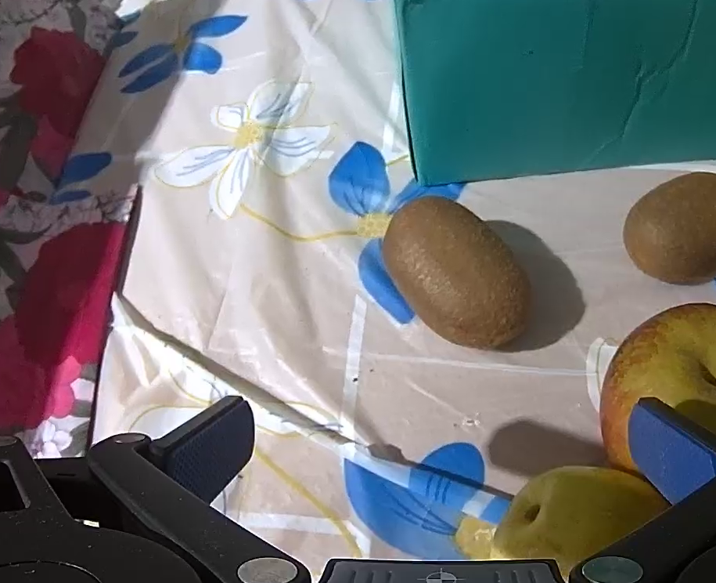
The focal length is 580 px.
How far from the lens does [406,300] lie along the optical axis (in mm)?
238

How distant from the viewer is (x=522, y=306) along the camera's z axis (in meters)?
0.214

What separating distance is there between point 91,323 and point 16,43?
0.711 ft

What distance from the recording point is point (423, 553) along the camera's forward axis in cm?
19.6

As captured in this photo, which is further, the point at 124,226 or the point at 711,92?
the point at 124,226

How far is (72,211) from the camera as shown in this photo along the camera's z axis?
0.325 meters

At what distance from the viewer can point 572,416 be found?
0.700ft

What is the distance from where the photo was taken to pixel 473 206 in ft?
0.908

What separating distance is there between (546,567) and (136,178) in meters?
0.326

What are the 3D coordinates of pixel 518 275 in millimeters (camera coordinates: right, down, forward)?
(60, -6, 215)

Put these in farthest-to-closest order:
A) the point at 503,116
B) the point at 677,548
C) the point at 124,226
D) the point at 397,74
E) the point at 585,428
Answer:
the point at 397,74 → the point at 124,226 → the point at 503,116 → the point at 585,428 → the point at 677,548

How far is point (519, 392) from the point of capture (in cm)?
22.3

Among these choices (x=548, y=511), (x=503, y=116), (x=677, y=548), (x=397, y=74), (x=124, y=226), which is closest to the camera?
(x=677, y=548)

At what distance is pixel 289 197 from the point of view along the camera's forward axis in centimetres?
29.9

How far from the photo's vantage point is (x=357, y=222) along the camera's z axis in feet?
0.930

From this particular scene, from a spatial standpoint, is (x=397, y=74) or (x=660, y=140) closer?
(x=660, y=140)

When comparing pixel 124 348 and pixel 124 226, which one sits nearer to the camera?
pixel 124 348

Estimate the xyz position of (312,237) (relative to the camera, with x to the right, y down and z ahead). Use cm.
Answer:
(-2.2, -2.6, 28.2)

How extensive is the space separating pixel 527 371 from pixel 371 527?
0.087m

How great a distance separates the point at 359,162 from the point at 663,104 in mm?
158

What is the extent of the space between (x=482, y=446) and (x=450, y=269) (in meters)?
0.069

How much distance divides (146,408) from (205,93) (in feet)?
0.713

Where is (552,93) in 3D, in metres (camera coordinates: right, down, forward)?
(0.083, -0.086, 0.234)
